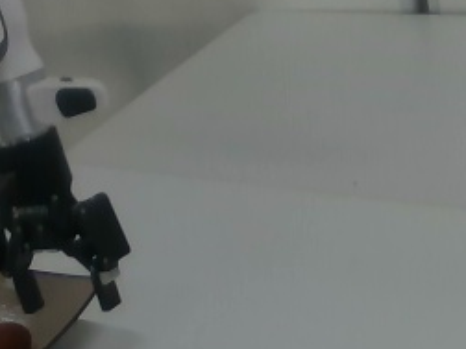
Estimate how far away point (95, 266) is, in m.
0.971
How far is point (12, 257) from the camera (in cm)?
100.6
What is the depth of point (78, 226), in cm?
98.7
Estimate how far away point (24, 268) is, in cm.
103.4
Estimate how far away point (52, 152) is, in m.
0.958
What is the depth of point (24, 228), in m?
0.986
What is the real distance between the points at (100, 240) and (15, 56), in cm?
16.8
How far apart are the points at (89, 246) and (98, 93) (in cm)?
13.6
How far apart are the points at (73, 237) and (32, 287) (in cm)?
8.5
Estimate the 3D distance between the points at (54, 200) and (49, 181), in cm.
1.8
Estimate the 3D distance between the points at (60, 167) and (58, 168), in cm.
0.4
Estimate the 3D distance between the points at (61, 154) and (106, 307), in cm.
13.9
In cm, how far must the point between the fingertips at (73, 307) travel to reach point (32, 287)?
4.8
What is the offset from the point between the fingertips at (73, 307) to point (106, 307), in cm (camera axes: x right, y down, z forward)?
3.7, -0.2, -3.5
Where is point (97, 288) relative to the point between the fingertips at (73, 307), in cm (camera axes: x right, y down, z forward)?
3.0, -1.8, -4.0
